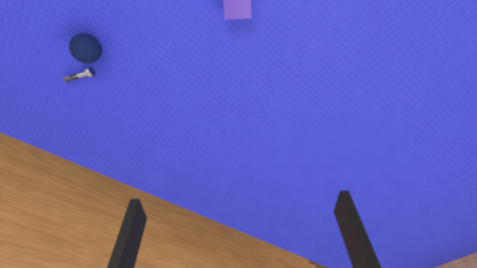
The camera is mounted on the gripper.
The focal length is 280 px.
- The block at pixel (237, 9) within 150 millimeters of the fingers' ends?
= No.
- The bolt at pixel (87, 72) within 200 millimeters of the fingers' ends?
= No.
- The ball at pixel (85, 48) within 600 millimeters of the fingers' ends?
= Yes.
- The spot at (232, 4) within 500 millimeters of the fingers' ends?
= Yes.
- The spot at (264, 134) within 600 millimeters of the fingers' ends?
= Yes.
